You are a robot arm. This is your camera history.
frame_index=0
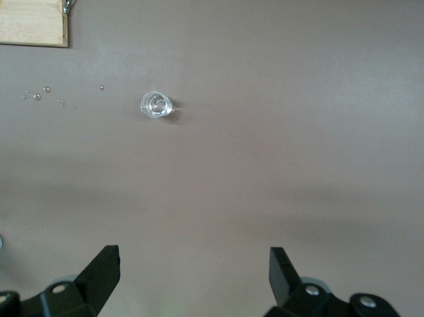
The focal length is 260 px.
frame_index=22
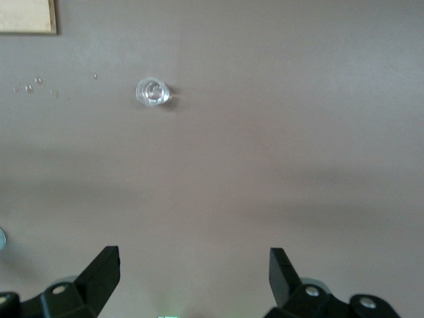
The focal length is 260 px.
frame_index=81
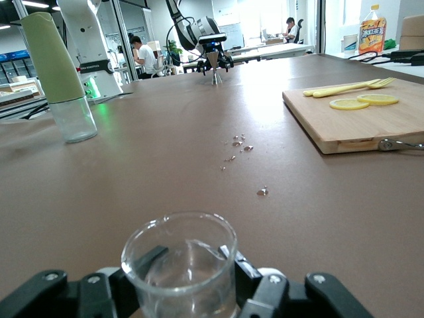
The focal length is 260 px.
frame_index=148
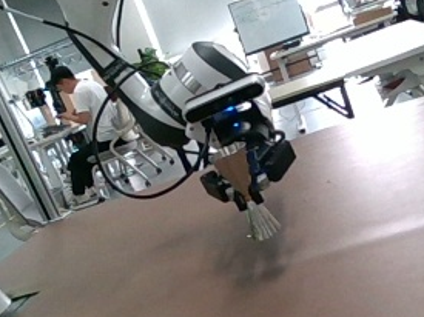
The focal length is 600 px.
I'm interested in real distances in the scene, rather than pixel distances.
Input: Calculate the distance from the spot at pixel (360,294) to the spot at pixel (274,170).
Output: 22.7cm
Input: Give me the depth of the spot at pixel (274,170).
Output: 78.2cm
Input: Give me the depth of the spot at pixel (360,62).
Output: 268.5cm
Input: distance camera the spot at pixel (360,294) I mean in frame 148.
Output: 60.9cm
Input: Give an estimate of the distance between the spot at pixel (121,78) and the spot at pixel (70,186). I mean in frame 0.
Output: 26.6cm
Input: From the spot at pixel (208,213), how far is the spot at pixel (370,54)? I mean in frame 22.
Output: 44.0cm
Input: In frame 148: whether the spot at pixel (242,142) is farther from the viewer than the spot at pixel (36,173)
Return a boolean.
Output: false
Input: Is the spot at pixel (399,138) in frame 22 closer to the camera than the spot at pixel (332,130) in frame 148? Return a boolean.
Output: true
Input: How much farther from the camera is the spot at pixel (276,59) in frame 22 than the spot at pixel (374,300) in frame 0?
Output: 38.2cm
